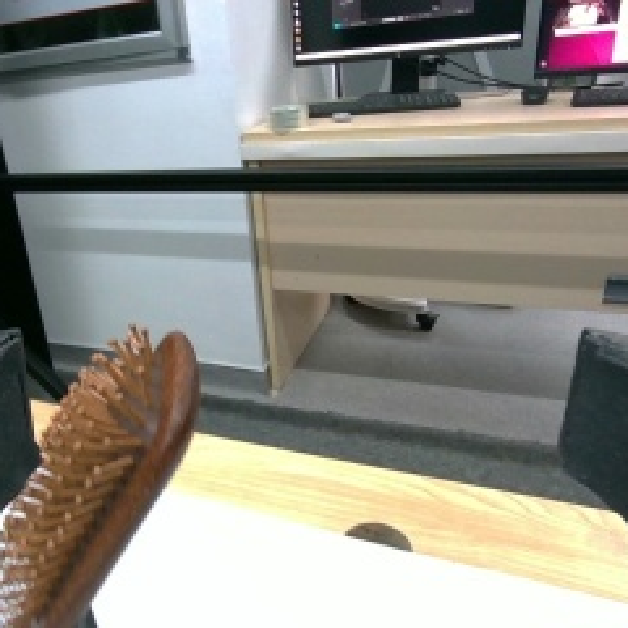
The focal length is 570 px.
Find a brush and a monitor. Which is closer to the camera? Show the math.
Brush: at (116, 435), depth ≈ 18.7 cm
Monitor: at (401, 32), depth ≈ 147.8 cm
Depths: 18.7 < 147.8
Closer: brush
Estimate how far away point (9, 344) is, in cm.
8.8
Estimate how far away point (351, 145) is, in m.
1.208
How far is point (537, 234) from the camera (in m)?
1.218
